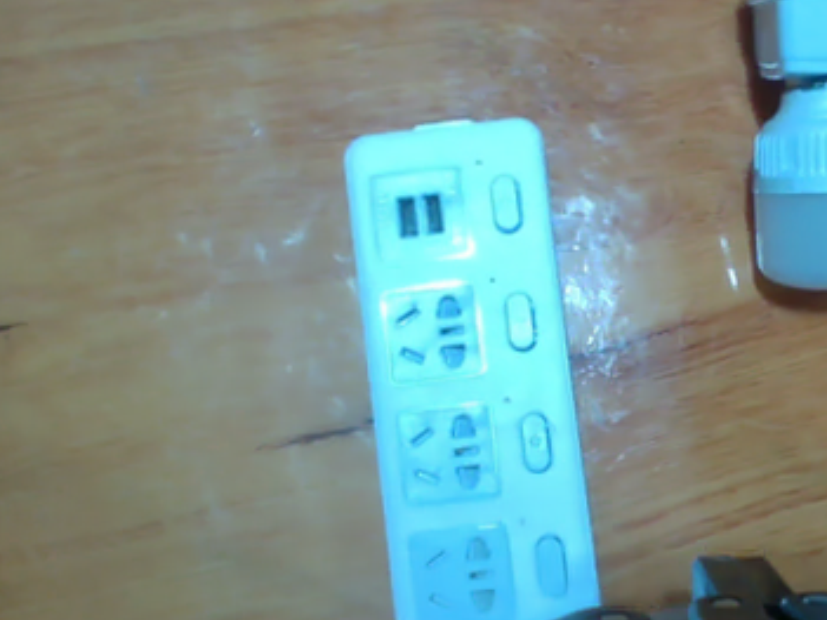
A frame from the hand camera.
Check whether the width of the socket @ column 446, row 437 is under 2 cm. No
